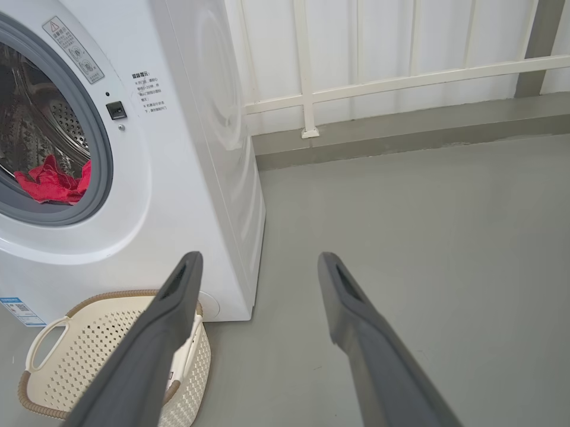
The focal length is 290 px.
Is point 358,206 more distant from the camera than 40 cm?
yep
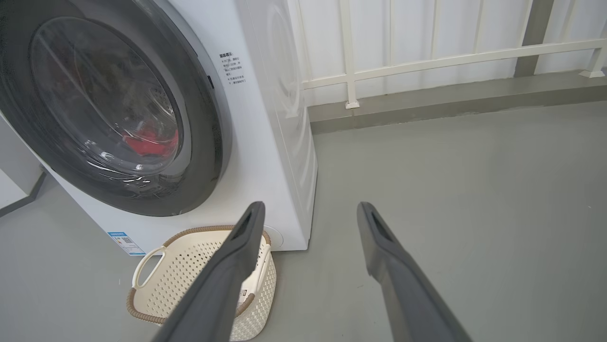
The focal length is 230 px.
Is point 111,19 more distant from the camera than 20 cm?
yep
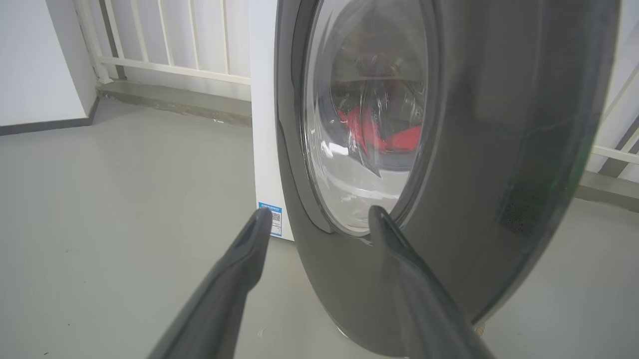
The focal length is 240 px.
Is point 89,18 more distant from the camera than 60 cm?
yep
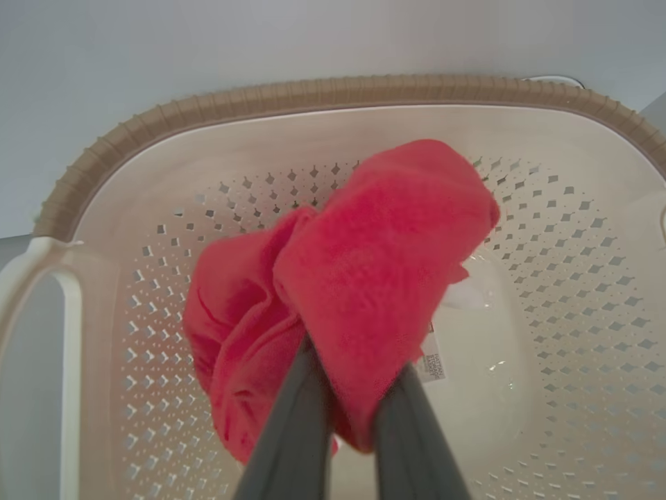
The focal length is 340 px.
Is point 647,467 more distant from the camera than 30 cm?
nope
